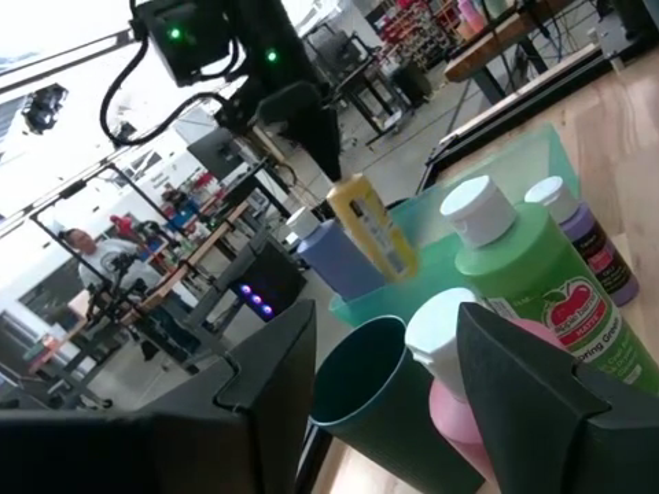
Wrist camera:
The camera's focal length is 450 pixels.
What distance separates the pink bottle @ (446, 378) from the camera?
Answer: Maybe 12.5cm.
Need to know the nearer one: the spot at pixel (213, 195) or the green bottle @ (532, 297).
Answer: The green bottle @ (532, 297) is closer to the camera.
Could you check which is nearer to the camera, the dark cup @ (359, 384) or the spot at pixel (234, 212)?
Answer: The dark cup @ (359, 384) is nearer.
